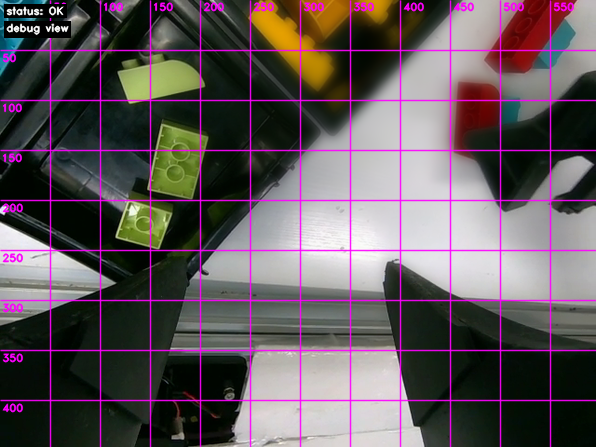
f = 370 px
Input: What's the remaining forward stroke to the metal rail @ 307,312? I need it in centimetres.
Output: Looks like 9.3 cm.
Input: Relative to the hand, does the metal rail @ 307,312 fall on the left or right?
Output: Right for the metal rail @ 307,312.
